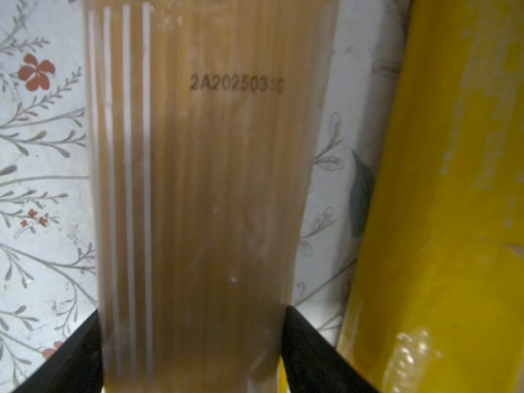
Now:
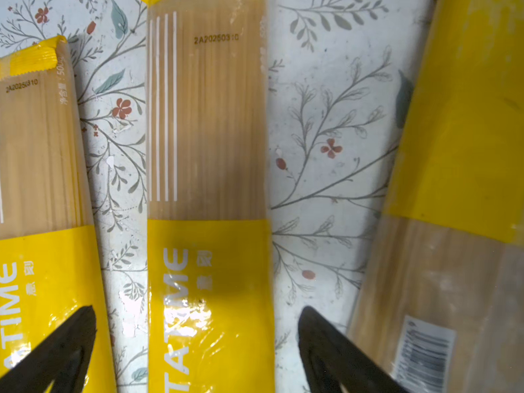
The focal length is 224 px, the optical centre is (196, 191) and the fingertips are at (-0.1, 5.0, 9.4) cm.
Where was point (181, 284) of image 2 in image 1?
out of view
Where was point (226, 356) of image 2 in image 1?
out of view
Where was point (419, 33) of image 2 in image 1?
[380, 88]
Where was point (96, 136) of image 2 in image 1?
out of view
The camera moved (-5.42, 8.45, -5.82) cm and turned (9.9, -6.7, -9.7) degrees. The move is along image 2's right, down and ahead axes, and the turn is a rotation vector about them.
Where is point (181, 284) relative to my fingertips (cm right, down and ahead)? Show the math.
Same point in image 1: out of view, so can't triangulate
Depth ≈ 13.2 cm
Right of the camera ≈ -0.9 cm
Down from the camera ≈ 5.1 cm
From the fingertips = (right, down, depth) − fingertips = (-0.9, 5.1, 13.2) − (-0.1, 5.0, 9.4) = (-0.8, 0.1, 3.8) cm
Between the fingers? no
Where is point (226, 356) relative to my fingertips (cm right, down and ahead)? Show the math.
Same point in image 1: out of view, so can't triangulate
Depth ≈ 12.7 cm
Right of the camera ≈ 1.7 cm
Down from the camera ≈ 8.8 cm
From the fingertips = (right, down, depth) − fingertips = (1.7, 8.8, 12.7) − (-0.1, 5.0, 9.4) = (1.8, 3.8, 3.3) cm
Between the fingers? no
